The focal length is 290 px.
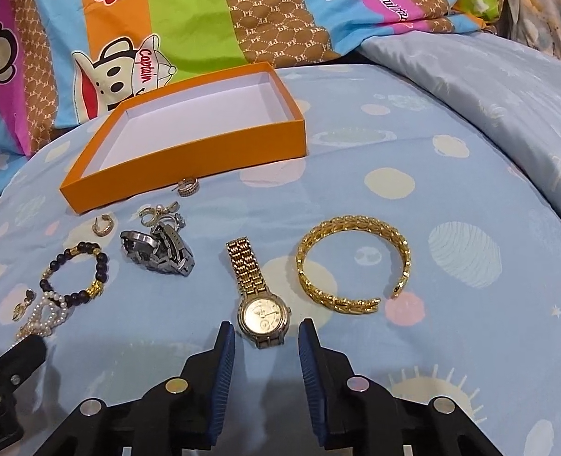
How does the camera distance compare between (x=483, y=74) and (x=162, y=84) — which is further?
(x=162, y=84)

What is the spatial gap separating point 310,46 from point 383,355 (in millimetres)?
457

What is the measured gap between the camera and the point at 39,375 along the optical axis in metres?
0.11

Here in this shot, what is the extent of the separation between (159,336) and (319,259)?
0.09 m

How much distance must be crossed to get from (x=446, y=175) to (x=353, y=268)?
11.4 centimetres

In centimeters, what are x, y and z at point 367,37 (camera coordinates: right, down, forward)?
(15.2, -33.3, 40.5)

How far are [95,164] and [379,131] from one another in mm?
278

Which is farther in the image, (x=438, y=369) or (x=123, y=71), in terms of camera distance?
(x=123, y=71)

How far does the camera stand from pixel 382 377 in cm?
10.4

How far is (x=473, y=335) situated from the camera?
0.11 meters

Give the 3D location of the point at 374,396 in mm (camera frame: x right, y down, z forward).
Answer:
(26, 44, 65)

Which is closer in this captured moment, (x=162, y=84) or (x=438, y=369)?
(x=438, y=369)

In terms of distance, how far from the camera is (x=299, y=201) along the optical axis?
18.4 centimetres

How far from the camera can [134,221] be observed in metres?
0.19

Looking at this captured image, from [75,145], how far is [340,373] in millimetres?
448

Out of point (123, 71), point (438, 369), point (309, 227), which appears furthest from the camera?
point (123, 71)

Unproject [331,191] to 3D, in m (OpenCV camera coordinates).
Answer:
(0.033, -0.024, 0.188)

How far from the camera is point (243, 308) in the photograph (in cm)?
12.7

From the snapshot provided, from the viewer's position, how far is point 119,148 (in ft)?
0.94

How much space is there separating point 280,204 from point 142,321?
10.9 centimetres

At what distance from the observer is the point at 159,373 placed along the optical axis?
0.12m

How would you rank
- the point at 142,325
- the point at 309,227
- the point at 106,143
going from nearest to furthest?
the point at 142,325, the point at 309,227, the point at 106,143

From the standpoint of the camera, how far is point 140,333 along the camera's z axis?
0.13m
